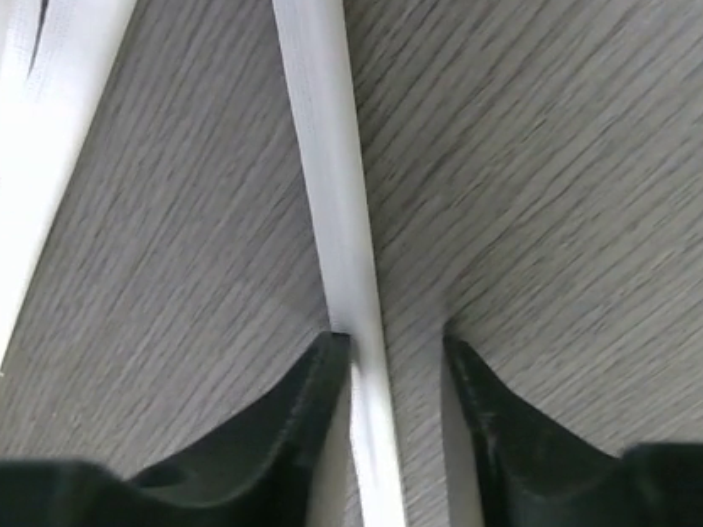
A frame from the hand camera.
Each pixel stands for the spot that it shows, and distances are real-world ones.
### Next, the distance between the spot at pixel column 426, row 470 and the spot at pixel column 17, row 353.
111 millimetres

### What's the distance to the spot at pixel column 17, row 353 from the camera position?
179 millimetres

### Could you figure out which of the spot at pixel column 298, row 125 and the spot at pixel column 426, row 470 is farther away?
The spot at pixel column 426, row 470

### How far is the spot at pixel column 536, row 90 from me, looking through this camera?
111 millimetres

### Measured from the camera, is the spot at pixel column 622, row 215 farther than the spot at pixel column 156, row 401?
No

